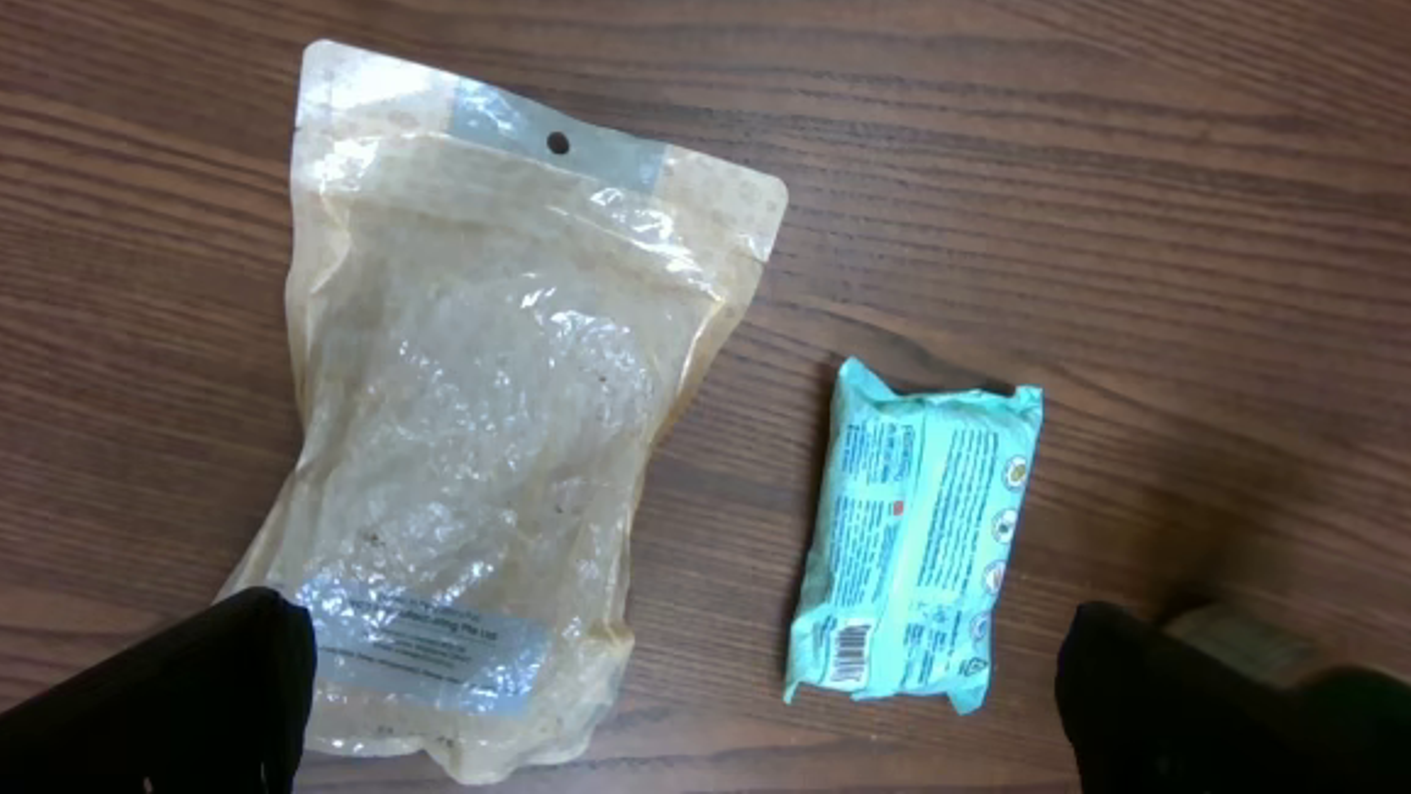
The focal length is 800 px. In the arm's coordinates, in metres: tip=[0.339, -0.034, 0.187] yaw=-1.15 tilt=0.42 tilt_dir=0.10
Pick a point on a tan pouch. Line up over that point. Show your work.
Tan pouch: pixel (530, 247)
Where the gripper would land: (601, 433)
Offset right in the picture ≈ -0.022 m
Offset up in the picture ≈ 0.059 m
Picture right, in the arm's axes = (cos(yaw), sin(yaw)) = (cos(-1.15), sin(-1.15)) = (0.408, -0.913)
Picture up, in the arm's axes = (-sin(yaw), cos(yaw)) = (0.913, 0.408)
Move = offset right * picture right + offset up * picture up = -0.022 * (0.408, -0.913) + 0.059 * (0.913, 0.408) = (0.045, 0.044) m
Target = tip + move = (0.339, -0.034) + (0.045, 0.044) = (0.384, 0.010) m
Length of the move = sqrt(0.045^2 + 0.044^2) = 0.063 m
Lined up to begin with (within 0.02 m)? 0.063 >= 0.02, so no
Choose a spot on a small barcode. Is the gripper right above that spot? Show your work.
Small barcode: pixel (850, 658)
Where the gripper would land: (601, 433)
Offset right in the picture ≈ 0.092 m
Offset up in the picture ≈ -0.086 m
Picture right, in the arm's axes = (cos(yaw), sin(yaw)) = (cos(-1.15), sin(-1.15)) = (0.408, -0.913)
Picture up, in the arm's axes = (-sin(yaw), cos(yaw)) = (0.913, 0.408)
Move = offset right * picture right + offset up * picture up = 0.092 * (0.408, -0.913) + (-0.086) * (0.913, 0.408) = (-0.041, -0.119) m
Target = tip + move = (0.339, -0.034) + (-0.041, -0.119) = (0.298, -0.153) m
Length of the move = sqrt((-0.041)^2 + (-0.119)^2) = 0.126 m
Lined up (within 0.02 m)? 0.126 >= 0.02, so no
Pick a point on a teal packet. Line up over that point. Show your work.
Teal packet: pixel (931, 450)
Where the gripper would land: (601, 433)
Offset right in the picture ≈ 0.114 m
Offset up in the picture ≈ -0.007 m
Picture right, in the arm's axes = (cos(yaw), sin(yaw)) = (cos(-1.15), sin(-1.15)) = (0.408, -0.913)
Picture up, in the arm's axes = (-sin(yaw), cos(yaw)) = (0.913, 0.408)
Move = offset right * picture right + offset up * picture up = 0.114 * (0.408, -0.913) + (-0.007) * (0.913, 0.408) = (0.040, -0.107) m
Target = tip + move = (0.339, -0.034) + (0.040, -0.107) = (0.379, -0.141) m
Length of the move = sqrt(0.040^2 + (-0.107)^2) = 0.114 m
Lined up to begin with (within 0.02 m)? 0.114 >= 0.02, so no
